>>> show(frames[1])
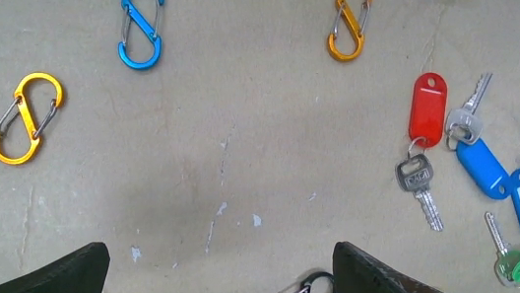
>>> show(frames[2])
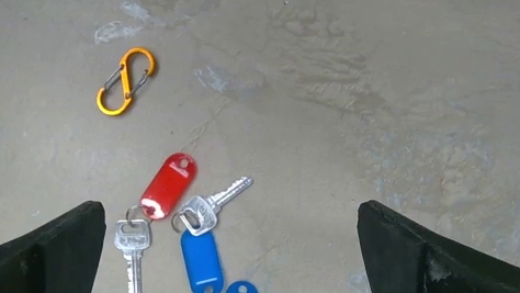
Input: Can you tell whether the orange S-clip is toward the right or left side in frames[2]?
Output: left
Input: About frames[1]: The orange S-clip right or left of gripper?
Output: left
